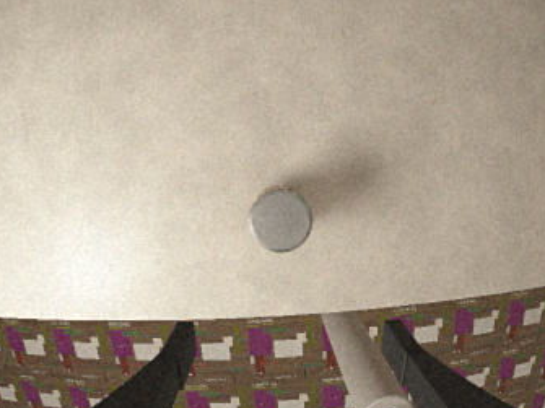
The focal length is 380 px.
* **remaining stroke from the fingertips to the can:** 0.264 m
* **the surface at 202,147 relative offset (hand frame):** left: 0.098 m, up: 0.076 m, forward: 0.388 m
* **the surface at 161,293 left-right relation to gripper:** left
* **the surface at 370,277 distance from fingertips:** 0.420 m
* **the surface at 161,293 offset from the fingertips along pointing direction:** 0.381 m
